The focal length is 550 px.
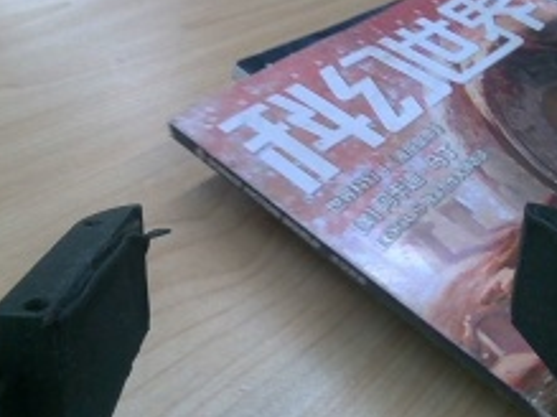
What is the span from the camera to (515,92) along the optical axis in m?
0.209

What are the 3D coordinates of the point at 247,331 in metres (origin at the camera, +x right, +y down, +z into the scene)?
(-0.009, 0.037, 0.166)

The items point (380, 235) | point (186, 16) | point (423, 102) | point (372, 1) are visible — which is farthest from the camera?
point (372, 1)

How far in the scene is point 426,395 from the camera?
0.516 feet

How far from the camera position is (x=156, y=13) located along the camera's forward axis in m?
0.285

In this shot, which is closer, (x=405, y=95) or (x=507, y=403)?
(x=507, y=403)

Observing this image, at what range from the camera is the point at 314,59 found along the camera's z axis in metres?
0.209

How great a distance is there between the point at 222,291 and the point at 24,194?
0.081 metres

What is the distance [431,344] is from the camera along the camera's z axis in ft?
0.555

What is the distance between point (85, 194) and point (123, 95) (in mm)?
60

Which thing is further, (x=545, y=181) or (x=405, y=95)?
(x=405, y=95)

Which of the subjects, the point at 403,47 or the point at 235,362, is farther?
the point at 403,47

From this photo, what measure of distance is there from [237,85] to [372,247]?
0.259 feet

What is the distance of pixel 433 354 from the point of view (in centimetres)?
16.7

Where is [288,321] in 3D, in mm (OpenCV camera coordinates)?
(3, 35, 169)

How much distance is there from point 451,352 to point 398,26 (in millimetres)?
151

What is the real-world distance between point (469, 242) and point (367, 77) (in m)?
0.080

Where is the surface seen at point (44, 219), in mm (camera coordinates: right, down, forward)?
(-79, 4, 186)

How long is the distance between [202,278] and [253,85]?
0.069 m

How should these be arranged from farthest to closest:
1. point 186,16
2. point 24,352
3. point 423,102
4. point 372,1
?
point 372,1, point 186,16, point 423,102, point 24,352

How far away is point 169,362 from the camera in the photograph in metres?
0.156

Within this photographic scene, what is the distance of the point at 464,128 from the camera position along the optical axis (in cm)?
19.1

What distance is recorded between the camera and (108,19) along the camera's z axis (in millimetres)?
278
